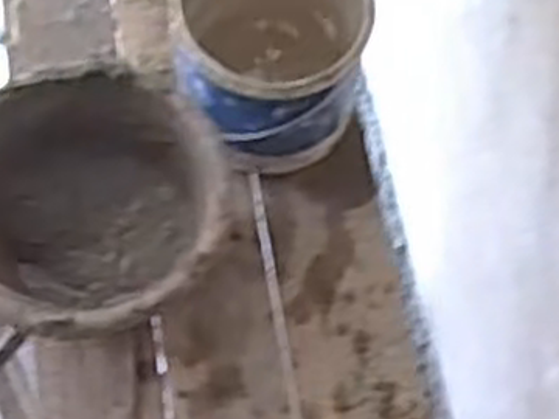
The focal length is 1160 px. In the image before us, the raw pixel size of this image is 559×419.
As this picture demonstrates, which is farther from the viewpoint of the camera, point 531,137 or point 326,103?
point 531,137

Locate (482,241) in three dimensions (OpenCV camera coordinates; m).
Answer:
(0.382, 0.060, 2.193)

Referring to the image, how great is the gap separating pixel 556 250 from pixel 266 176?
2.088ft

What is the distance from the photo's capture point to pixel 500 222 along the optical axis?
202.8 cm

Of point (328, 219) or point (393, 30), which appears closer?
point (328, 219)

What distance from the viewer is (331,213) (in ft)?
3.78

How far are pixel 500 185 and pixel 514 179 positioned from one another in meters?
0.11

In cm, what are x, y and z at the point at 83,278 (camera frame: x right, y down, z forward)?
(-18.4, 6.4, 109.1)

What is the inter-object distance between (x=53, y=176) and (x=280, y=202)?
225mm

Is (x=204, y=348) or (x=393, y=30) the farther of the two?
(x=393, y=30)

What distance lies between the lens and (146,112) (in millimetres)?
1049

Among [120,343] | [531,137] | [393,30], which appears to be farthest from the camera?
[393,30]

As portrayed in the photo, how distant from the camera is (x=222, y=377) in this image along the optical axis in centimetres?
108.1

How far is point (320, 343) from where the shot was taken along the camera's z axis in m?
1.11

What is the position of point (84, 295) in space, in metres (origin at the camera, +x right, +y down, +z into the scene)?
(-0.180, 0.079, 1.077)

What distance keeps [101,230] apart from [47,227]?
0.06 m

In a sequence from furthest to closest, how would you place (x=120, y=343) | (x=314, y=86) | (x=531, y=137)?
1. (x=531, y=137)
2. (x=120, y=343)
3. (x=314, y=86)

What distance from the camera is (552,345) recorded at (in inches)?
69.55

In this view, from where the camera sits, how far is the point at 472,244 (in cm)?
225.2

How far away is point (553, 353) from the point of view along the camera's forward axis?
5.818 ft

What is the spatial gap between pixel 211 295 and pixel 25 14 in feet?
1.22

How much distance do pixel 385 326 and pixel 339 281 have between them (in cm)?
6.4

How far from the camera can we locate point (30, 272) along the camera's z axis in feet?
3.60
